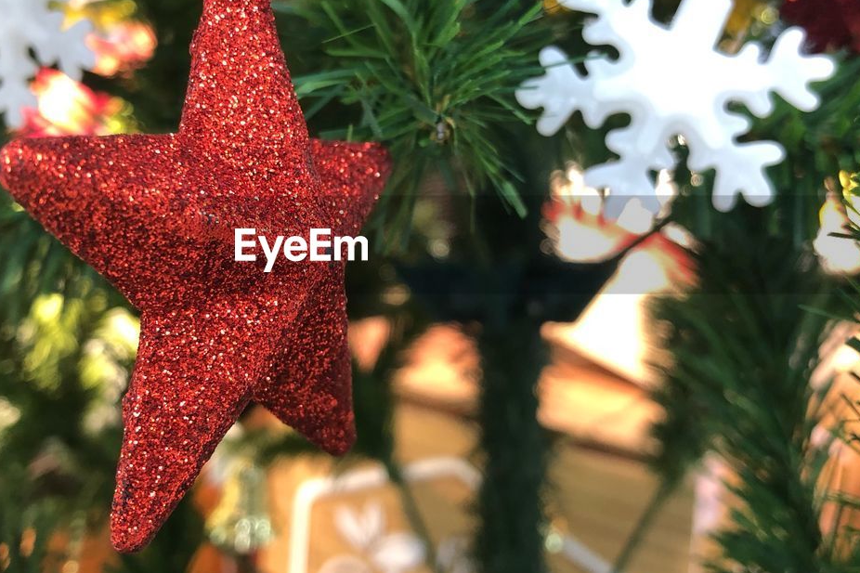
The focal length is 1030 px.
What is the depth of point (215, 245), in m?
0.117
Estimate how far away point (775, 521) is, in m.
0.151
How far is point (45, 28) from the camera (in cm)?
15.3
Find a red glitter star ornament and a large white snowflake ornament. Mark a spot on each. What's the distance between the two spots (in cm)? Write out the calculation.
Red glitter star ornament: at (192, 245), depth ≈ 11.6 cm
Large white snowflake ornament: at (670, 86), depth ≈ 13.1 cm
Offset in the image plane ≈ 6.2 cm
Depth offset = 13.1 - 11.6 = 1.5 cm
Total distance = sqrt(offset in the image plane^2 + depth offset^2) = sqrt(6.2^2 + 1.5^2) = 6.4 cm
